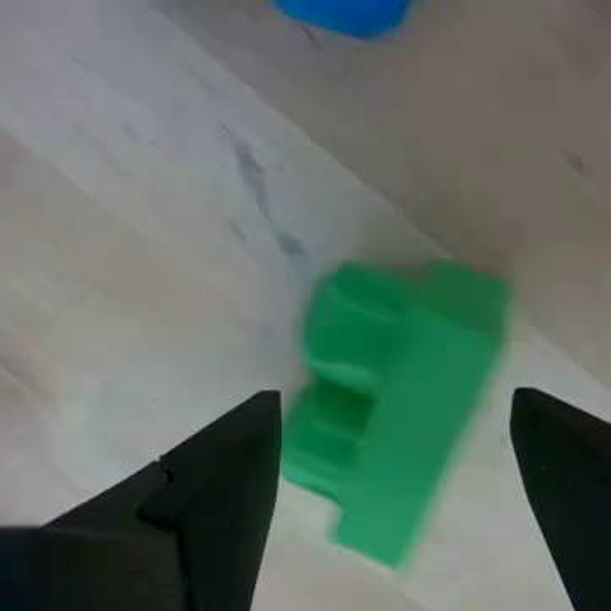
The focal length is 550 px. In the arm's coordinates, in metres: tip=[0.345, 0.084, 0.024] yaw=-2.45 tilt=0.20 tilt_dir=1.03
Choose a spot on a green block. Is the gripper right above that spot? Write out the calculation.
Green block: at (408, 408)
Going straight down, the gripper lands at: (396, 392)
Error right in the image: about 0.002 m
Error up in the image: about -0.003 m
Image right, in the arm's axes = (cos(yaw), sin(yaw)) = (cos(-2.45), sin(-2.45)) = (-0.770, -0.638)
Image up, in the arm's axes = (-sin(yaw), cos(yaw)) = (0.638, -0.770)
Move = error right * image right + error up * image up = 0.002 * (-0.770, -0.638) + (-0.003) * (0.638, -0.770) = (-0.003, 0.001) m
Target = tip + move = (0.345, 0.084) + (-0.003, 0.001) = (0.342, 0.085) m
Length of the move = sqrt((-0.003)^2 + 0.001^2) = 0.003 m
Lined up (within 0.02 m)? 0.003 < 0.02, so yes
